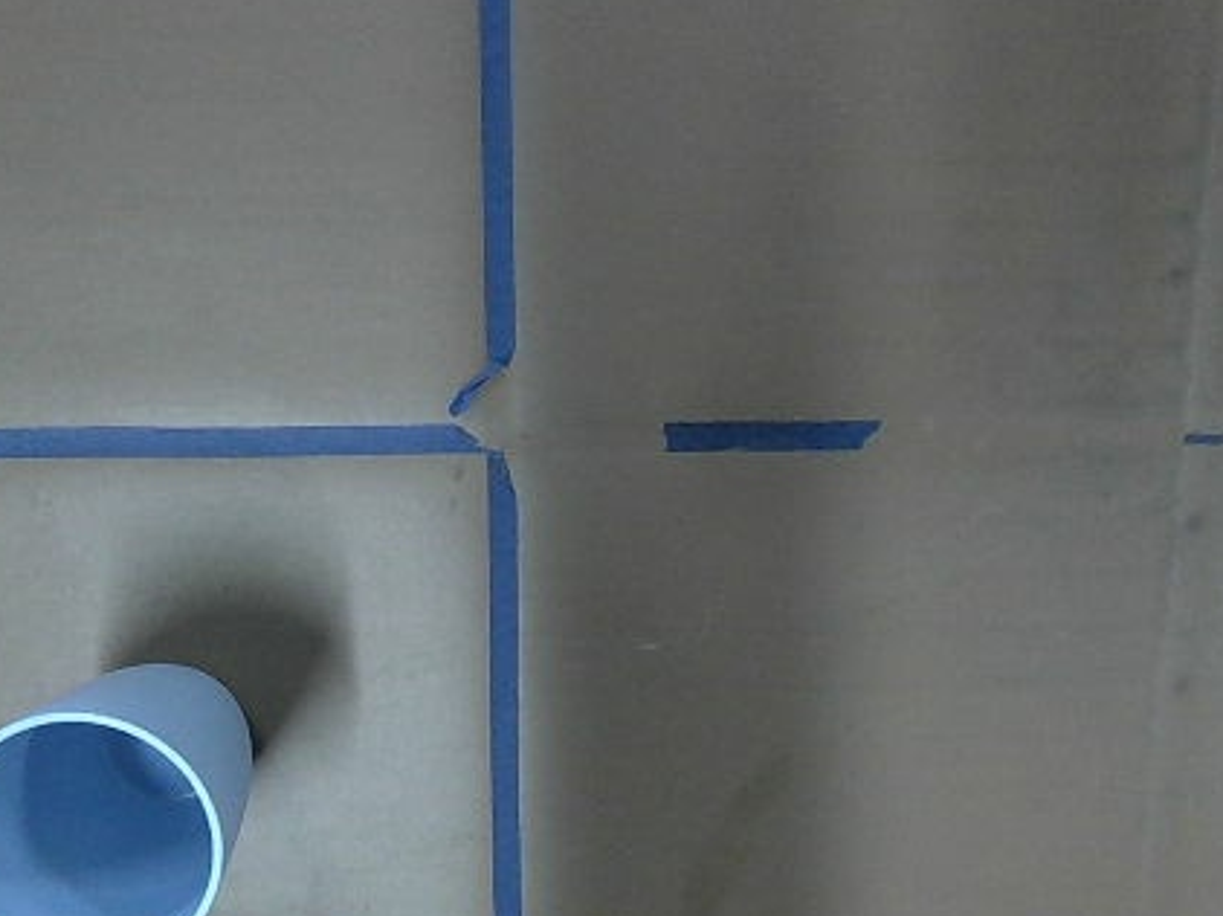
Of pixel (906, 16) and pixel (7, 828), pixel (906, 16) is lower.
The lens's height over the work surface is 45.9 centimeters.
